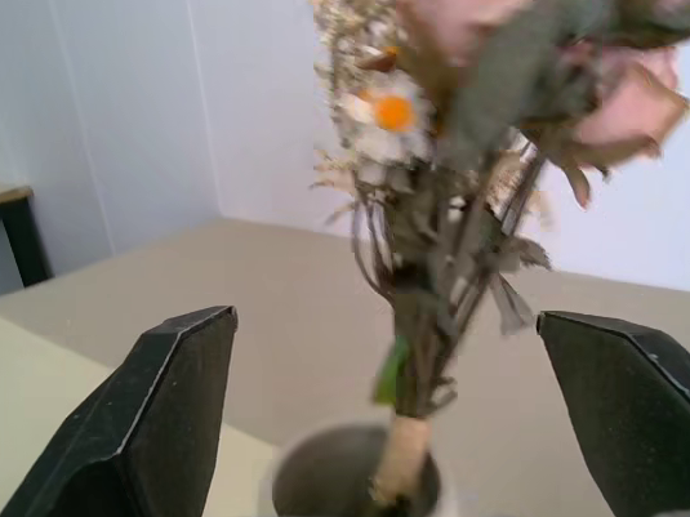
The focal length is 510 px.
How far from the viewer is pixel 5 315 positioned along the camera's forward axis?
0.603 metres

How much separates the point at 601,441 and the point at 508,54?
7.8cm

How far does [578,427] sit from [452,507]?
74mm

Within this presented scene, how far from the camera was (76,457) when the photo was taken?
57mm

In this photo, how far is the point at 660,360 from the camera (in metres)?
0.071

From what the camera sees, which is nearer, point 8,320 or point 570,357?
point 570,357

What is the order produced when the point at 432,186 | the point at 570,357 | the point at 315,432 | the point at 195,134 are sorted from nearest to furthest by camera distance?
the point at 570,357 < the point at 432,186 < the point at 315,432 < the point at 195,134

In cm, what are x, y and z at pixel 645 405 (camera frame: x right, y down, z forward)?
(4.3, 2.1, 7.2)

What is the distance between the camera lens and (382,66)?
0.437 ft

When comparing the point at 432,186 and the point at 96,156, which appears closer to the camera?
the point at 432,186

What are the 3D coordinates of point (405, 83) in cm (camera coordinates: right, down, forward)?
(1.5, -4.2, 12.3)

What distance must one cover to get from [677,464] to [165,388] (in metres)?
0.069

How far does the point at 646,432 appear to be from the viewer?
7.1 cm

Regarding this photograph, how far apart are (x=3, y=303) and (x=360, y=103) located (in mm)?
671

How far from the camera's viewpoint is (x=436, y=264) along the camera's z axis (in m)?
0.137

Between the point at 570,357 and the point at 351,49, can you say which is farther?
the point at 351,49

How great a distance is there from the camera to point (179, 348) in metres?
0.074

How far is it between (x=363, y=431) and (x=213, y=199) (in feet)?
2.577

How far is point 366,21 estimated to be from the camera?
5.98 inches

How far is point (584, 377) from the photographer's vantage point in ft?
0.291

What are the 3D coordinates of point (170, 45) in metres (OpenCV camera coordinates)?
(-0.286, -0.350, 0.841)

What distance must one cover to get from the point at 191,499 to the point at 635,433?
0.067 metres

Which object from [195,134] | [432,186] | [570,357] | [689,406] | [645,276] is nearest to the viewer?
[689,406]
